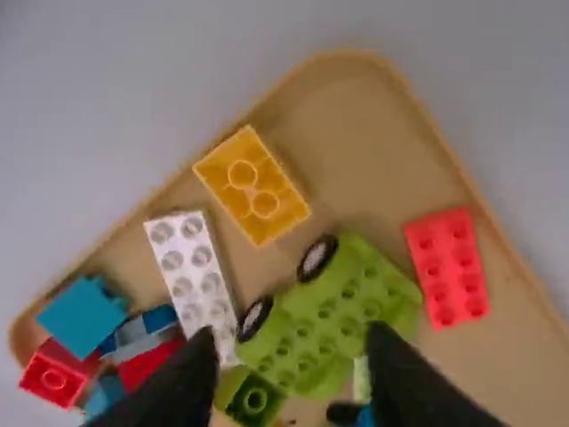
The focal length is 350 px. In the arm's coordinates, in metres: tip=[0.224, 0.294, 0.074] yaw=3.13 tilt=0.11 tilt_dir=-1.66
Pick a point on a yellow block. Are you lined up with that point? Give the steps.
Yellow block: at (252, 187)
Where the gripper would land: (292, 235)
Error right in the image: about -0.017 m
Error up in the image: about 0.023 m
Image right, in the arm's axes = (cos(yaw), sin(yaw)) = (cos(3.13), sin(3.13)) = (-1.000, 0.012)
Image up, in the arm's axes = (-sin(yaw), cos(yaw)) = (-0.012, -1.000)
Move = error right * image right + error up * image up = -0.017 * (-1.000, 0.012) + 0.023 * (-0.012, -1.000) = (0.017, -0.023) m
Target = tip + move = (0.224, 0.294) + (0.017, -0.023) = (0.241, 0.271) m
Distance to move = sqrt(0.017^2 + (-0.023)^2) = 0.029 m
Lined up (within 0.02 m)? 0.029 >= 0.02, so no
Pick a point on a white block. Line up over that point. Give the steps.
White block: at (192, 277)
Where the gripper would land: (292, 235)
Error right in the image: about -0.055 m
Error up in the image: about -0.032 m
Image right, in the arm's axes = (cos(yaw), sin(yaw)) = (cos(3.13), sin(3.13)) = (-1.000, 0.012)
Image up, in the arm's axes = (-sin(yaw), cos(yaw)) = (-0.012, -1.000)
Move = error right * image right + error up * image up = -0.055 * (-1.000, 0.012) + (-0.032) * (-0.012, -1.000) = (0.055, 0.031) m
Target = tip + move = (0.224, 0.294) + (0.055, 0.031) = (0.279, 0.325) m
Distance to move = sqrt(0.055^2 + 0.031^2) = 0.063 m
Lined up before moving (within 0.02 m)? 0.063 >= 0.02, so no
